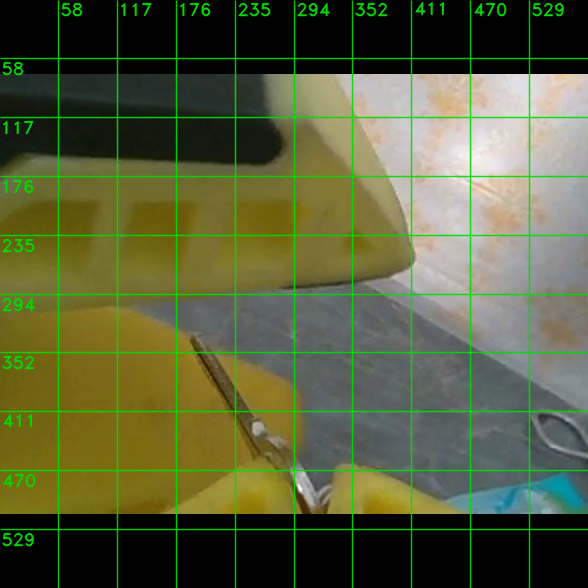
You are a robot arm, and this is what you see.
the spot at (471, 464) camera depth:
47.6 cm
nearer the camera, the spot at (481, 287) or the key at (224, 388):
The key at (224, 388)
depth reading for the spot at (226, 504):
8.3 cm
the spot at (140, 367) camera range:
13.7 cm
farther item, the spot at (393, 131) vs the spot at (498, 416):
The spot at (393, 131)
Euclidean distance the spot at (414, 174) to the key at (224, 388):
50.3 cm
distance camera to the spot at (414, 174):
61.0 cm
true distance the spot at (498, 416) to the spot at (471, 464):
5.7 cm
